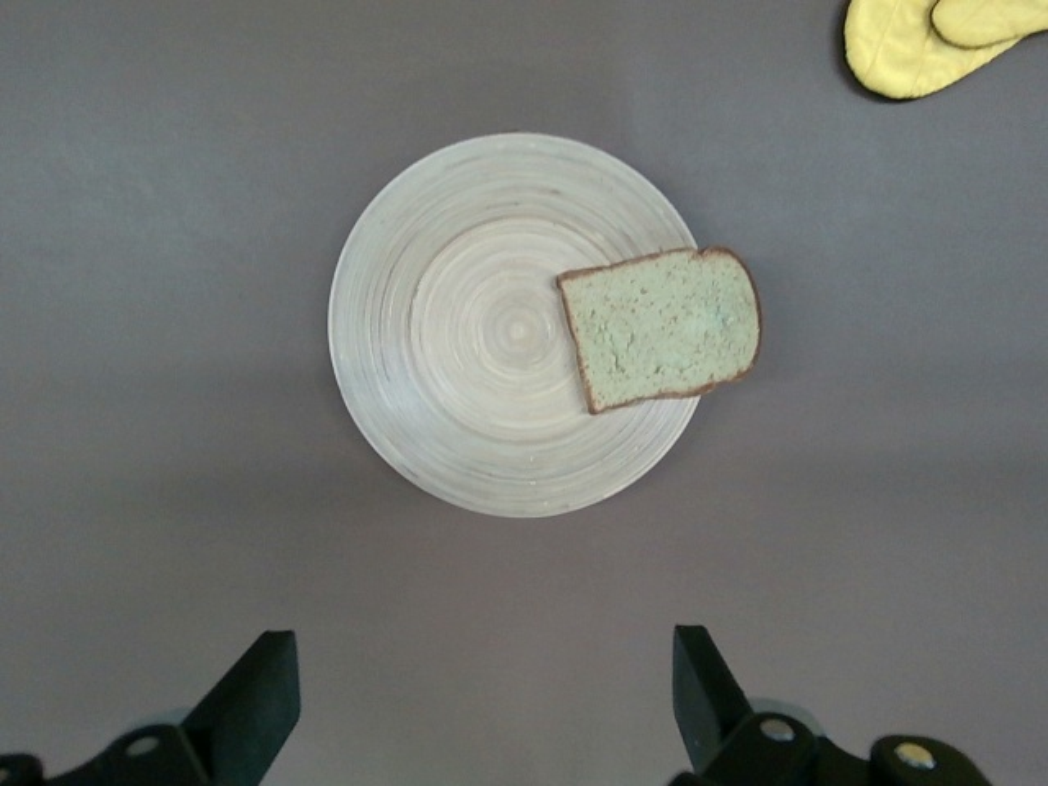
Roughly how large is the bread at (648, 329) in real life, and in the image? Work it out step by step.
Real span ≈ 13.8 cm
Edges: (576, 344), (759, 307)
Span in pixels = √((759 - 576)² + (344 - 307)²) = 187 px
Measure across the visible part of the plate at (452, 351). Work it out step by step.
Real span ≈ 30.1 cm
Edges: (508, 135), (516, 516)
Span in pixels = √((516 - 508)² + (516 - 135)²) = 381 px
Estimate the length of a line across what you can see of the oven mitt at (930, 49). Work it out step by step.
Real span ≈ 11.5 cm
Edges: (845, 49), (1006, 49)
Span in pixels = 1006 - 845 = 161 px
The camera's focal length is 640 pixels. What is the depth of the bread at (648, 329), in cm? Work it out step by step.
Depth = focal length × real span / span in pixels = 640 × 13.8 / 187 = 47.2 cm
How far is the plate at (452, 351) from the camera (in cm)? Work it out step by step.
Depth = focal length × real span / span in pixels = 640 × 30.1 / 381 = 50.6 cm
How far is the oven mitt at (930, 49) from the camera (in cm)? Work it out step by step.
Depth = focal length × real span / span in pixels = 640 × 11.5 / 161 = 45.7 cm
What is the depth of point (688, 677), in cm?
13.4
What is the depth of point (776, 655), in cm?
58.9
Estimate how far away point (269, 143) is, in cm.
50.5
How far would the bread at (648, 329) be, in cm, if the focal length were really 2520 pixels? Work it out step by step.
Depth = focal length × real span / span in pixels = 2520 × 13.8 / 187 = 186.0 cm
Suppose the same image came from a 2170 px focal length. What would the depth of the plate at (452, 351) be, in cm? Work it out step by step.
Depth = focal length × real span / span in pixels = 2170 × 30.1 / 381 = 171.4 cm
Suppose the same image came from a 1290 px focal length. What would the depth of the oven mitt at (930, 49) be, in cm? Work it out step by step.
Depth = focal length × real span / span in pixels = 1290 × 11.5 / 161 = 92.1 cm
